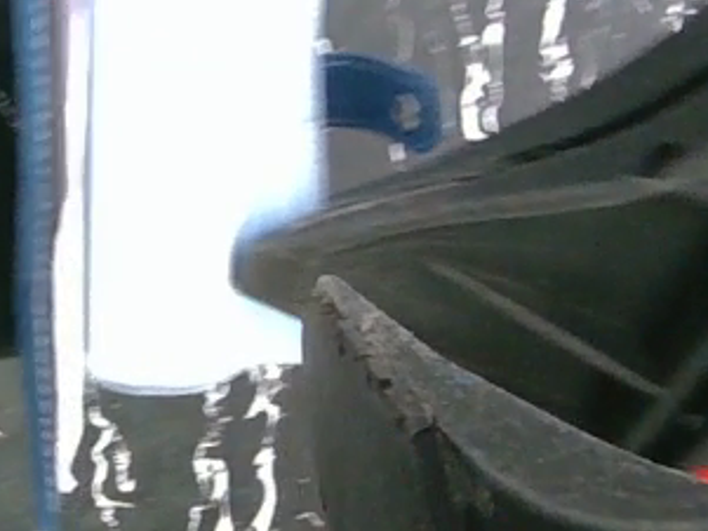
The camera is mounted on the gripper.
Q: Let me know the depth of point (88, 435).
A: 25.5 centimetres
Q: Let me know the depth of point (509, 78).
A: 37.3 centimetres
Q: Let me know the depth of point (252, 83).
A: 19.3 centimetres
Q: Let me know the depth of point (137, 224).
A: 18.9 centimetres
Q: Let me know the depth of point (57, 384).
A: 17.2 centimetres
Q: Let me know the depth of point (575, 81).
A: 41.2 centimetres
